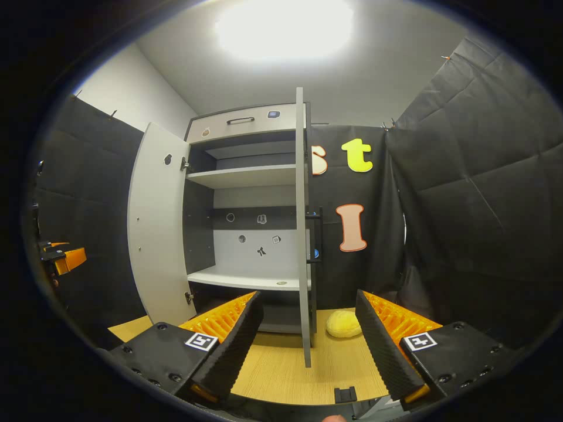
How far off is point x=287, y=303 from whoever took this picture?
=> about 78.5 cm
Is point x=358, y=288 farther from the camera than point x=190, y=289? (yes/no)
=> yes
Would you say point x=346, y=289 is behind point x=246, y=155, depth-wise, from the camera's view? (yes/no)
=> yes
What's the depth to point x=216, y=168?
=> about 96.0 cm
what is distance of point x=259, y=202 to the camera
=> about 92.5 cm
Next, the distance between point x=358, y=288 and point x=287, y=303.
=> about 53.8 cm
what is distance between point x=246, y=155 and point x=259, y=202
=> about 28.5 cm
